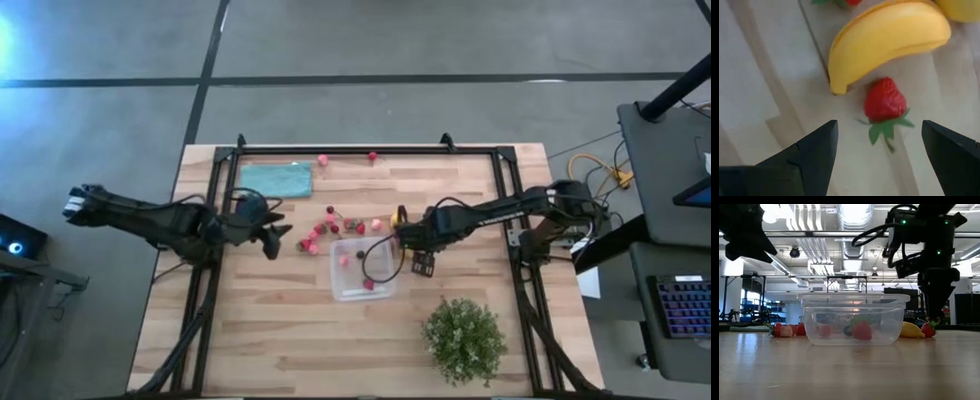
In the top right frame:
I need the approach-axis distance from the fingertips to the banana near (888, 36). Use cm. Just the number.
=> 2.3
